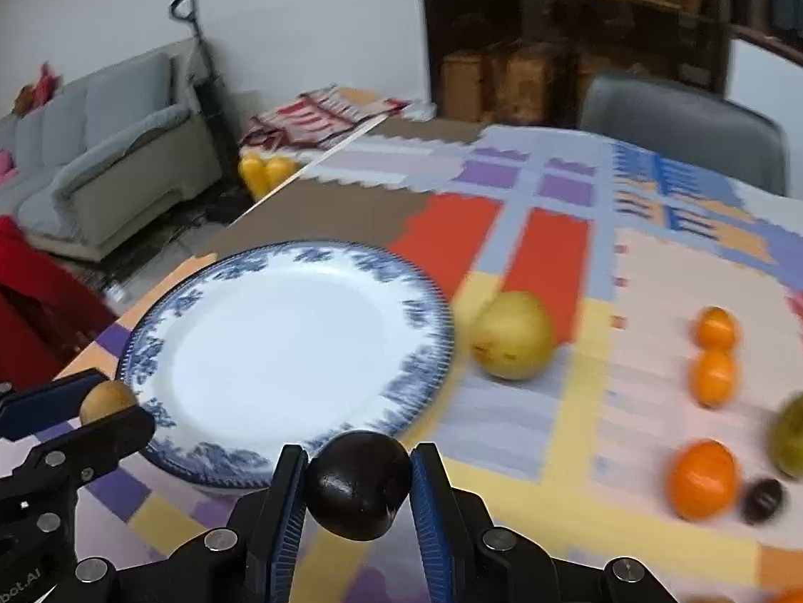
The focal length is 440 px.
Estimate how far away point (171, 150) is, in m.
1.71
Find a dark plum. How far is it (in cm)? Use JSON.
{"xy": [359, 484], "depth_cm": 10.4}
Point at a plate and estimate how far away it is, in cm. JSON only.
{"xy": [181, 305], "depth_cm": 30.8}
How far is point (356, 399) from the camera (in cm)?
23.3
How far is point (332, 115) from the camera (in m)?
1.33
